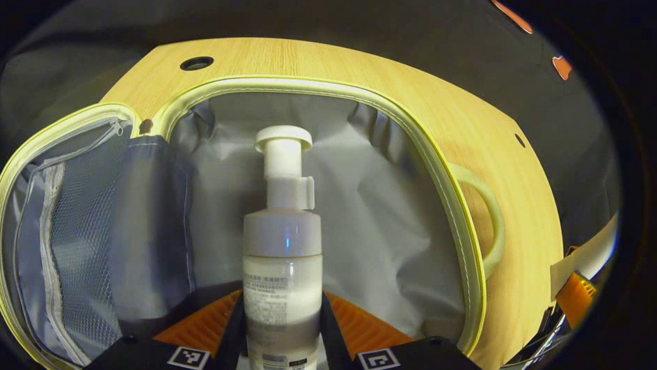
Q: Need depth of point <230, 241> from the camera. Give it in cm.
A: 15.7
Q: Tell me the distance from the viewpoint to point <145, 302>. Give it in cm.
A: 6.8
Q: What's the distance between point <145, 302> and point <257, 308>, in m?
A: 0.061
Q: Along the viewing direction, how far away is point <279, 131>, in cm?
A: 11.7
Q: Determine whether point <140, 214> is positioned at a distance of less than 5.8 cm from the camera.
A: Nope
